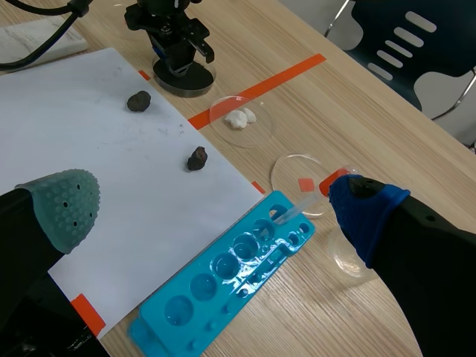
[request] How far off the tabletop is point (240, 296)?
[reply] Around 5.6 centimeters
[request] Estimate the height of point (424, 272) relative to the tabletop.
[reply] Around 22.7 centimeters
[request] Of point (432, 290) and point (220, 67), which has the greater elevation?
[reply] Point (432, 290)
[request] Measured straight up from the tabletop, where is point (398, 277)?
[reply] Around 21.6 centimeters
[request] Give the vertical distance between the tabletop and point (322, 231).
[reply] Around 0.0 centimeters
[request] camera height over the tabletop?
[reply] Around 28.7 centimeters
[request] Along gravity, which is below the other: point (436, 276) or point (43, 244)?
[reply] Point (43, 244)
